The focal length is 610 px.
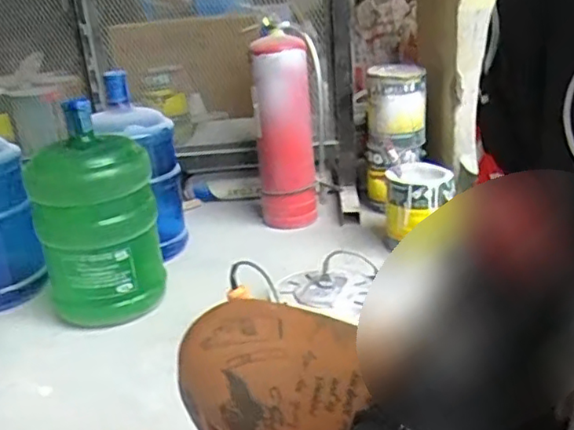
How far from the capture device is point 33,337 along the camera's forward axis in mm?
1291

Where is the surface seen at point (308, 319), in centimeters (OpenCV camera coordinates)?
(1.9, 9.5, 55.5)

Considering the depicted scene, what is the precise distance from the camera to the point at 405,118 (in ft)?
5.287

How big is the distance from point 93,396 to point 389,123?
986mm

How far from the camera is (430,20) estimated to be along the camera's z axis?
5.171 feet

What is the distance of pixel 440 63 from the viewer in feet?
5.177

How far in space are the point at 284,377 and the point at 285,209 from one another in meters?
1.206

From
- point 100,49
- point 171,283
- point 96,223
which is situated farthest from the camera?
point 100,49

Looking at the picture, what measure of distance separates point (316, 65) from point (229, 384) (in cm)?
123.6

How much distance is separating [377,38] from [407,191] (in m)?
0.867

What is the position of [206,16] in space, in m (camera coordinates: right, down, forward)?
(-0.307, -0.760, 2.348)

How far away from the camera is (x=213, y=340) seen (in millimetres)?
551

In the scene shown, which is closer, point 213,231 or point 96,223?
point 96,223

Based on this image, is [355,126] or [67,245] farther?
[355,126]

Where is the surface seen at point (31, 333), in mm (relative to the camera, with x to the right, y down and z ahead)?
(-542, 251, 1301)

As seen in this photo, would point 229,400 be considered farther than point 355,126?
No

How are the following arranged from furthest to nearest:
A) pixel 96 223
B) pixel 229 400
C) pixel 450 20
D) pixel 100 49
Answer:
pixel 100 49 → pixel 450 20 → pixel 96 223 → pixel 229 400

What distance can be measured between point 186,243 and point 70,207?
0.408m

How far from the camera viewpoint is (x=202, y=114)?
2.173 m

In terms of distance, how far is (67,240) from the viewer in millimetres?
1228

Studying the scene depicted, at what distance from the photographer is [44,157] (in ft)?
3.953

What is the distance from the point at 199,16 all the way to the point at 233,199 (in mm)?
808

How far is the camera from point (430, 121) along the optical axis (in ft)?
5.310
